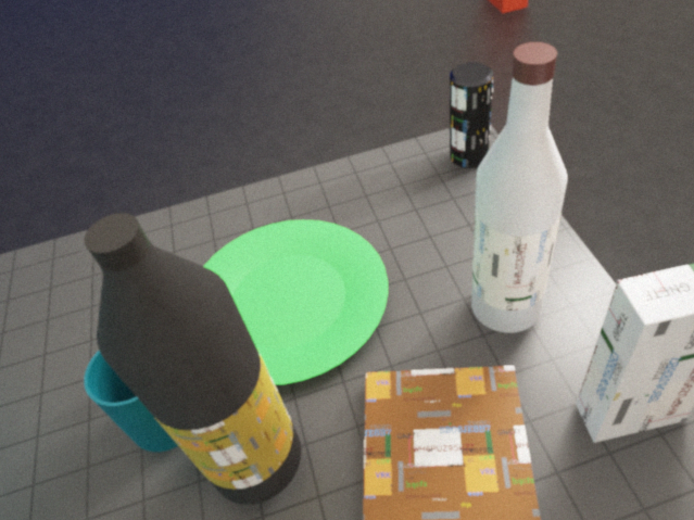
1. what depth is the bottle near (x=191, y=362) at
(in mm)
The bottle near (x=191, y=362) lies at roughly 359 mm from the camera.
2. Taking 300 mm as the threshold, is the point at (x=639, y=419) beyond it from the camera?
yes
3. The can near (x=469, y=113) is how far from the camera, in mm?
The distance from the camera to the can near (x=469, y=113) comes out to 714 mm.
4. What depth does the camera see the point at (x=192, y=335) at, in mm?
The distance from the camera to the point at (x=192, y=335) is 356 mm.
